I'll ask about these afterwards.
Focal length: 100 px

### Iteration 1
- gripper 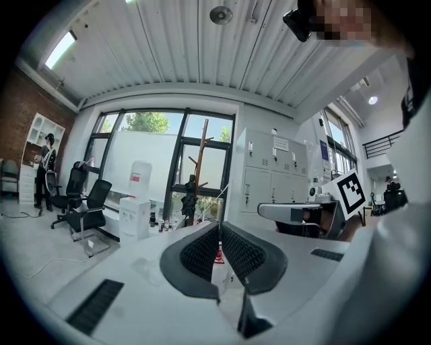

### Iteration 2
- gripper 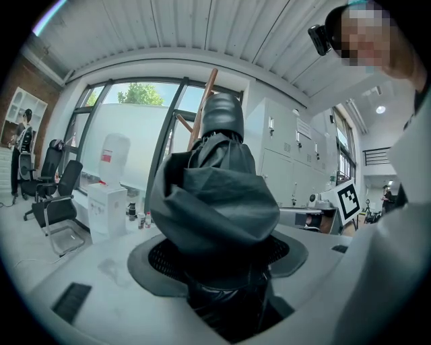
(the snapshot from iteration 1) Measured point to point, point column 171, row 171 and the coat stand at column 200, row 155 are 0.98 metres apart.
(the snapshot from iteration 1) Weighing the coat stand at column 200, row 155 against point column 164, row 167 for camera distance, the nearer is the coat stand at column 200, row 155.
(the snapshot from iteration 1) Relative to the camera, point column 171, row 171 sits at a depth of 1.54 metres.
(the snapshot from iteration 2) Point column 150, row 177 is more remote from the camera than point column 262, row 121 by 0.43 metres.
